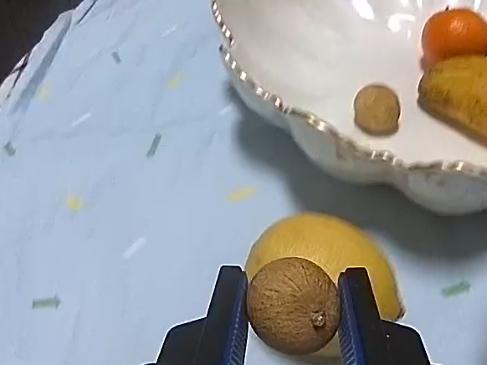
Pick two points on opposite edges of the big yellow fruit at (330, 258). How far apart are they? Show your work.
Actual size ~ 5.3 cm
Edge pixels: (259, 238), (393, 277)
Apparent size = sqrt((393 - 259)**2 + (277 - 238)**2) = 140 px
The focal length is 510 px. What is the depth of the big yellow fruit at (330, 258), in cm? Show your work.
Depth = focal length * actual size / apparent size = 510 * 5.3 / 140 = 19.3 cm
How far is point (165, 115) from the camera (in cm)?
31.4
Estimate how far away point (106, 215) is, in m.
0.257
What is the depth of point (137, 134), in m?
0.301
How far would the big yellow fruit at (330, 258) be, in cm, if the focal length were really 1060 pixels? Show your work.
Depth = focal length * actual size / apparent size = 1060 * 5.3 / 140 = 40.1 cm
